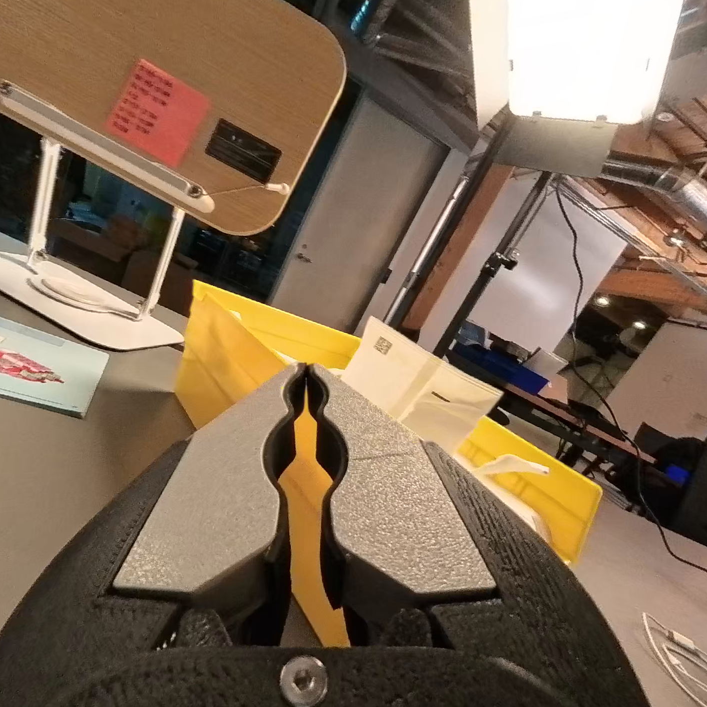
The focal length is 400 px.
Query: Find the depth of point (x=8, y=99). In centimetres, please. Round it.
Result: That's 37 centimetres.
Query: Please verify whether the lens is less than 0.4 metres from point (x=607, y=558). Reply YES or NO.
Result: NO
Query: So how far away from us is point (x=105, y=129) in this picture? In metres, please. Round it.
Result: Close to 0.40 metres.
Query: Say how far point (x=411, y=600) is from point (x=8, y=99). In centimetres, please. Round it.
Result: Straight line: 53 centimetres.
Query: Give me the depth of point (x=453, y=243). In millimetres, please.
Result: 3082 millimetres from the camera.
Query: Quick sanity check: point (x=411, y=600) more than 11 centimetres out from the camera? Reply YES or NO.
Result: NO
